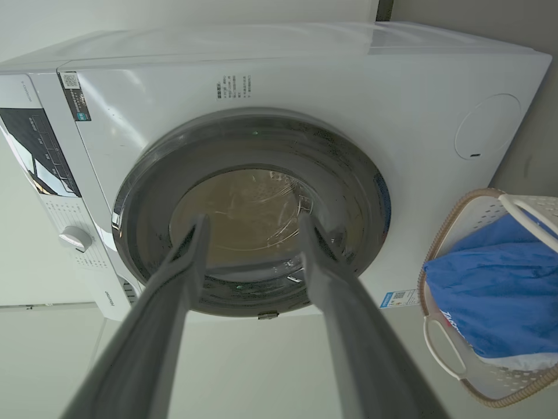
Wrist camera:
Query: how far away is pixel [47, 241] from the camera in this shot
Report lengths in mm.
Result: Approximately 1144 mm.
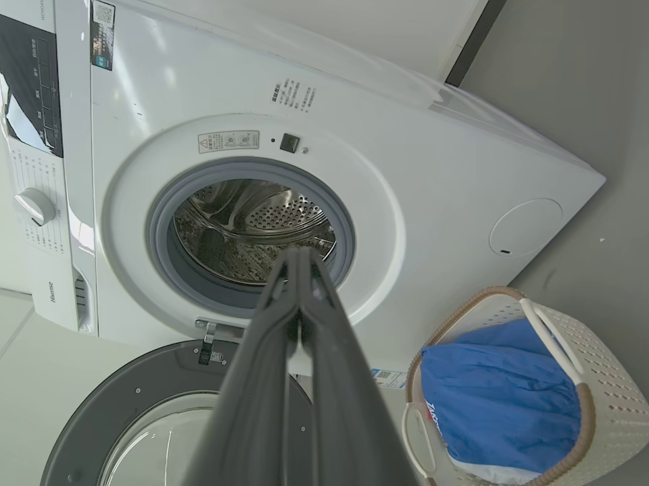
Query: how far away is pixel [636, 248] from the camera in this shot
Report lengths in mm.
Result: Approximately 479 mm.
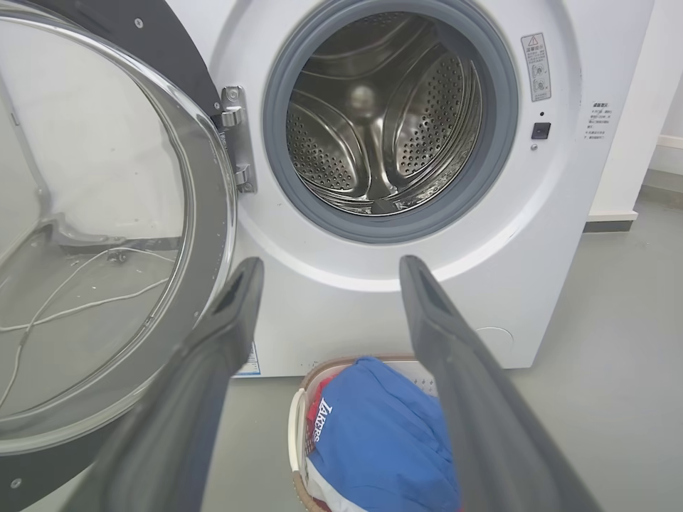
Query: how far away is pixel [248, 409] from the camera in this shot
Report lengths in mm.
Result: Approximately 654 mm.
